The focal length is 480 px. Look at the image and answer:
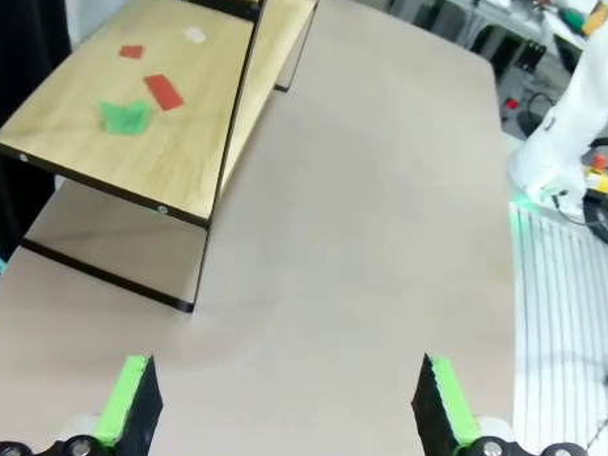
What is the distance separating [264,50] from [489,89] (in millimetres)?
629

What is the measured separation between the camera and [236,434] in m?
0.41

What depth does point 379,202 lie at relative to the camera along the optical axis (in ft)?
2.10

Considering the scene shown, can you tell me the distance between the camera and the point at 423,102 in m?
0.82

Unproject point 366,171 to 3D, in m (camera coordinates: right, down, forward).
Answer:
(0.089, -0.081, 0.668)

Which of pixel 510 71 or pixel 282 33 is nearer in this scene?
pixel 282 33

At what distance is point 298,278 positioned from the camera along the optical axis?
1.752 feet

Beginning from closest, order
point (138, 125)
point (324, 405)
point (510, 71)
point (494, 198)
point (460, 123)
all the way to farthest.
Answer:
point (138, 125), point (324, 405), point (494, 198), point (460, 123), point (510, 71)

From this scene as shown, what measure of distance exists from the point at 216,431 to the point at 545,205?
866 mm

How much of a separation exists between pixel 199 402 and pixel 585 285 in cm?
84.6

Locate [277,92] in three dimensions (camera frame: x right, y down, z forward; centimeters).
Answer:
(-4.0, -21.0, 71.5)

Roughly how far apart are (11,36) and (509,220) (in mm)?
761

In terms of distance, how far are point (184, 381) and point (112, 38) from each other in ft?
1.17

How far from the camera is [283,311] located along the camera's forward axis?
0.50 metres

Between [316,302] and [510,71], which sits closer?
[316,302]

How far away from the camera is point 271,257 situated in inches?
21.25

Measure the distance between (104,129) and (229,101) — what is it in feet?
0.40

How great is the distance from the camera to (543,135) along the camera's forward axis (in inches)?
36.13

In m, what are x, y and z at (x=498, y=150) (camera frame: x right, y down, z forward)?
(0.354, -0.141, 0.807)

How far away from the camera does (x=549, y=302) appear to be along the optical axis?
0.83 metres

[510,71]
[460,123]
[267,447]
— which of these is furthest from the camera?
[510,71]

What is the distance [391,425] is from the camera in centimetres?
46.2

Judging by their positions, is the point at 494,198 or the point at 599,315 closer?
the point at 494,198
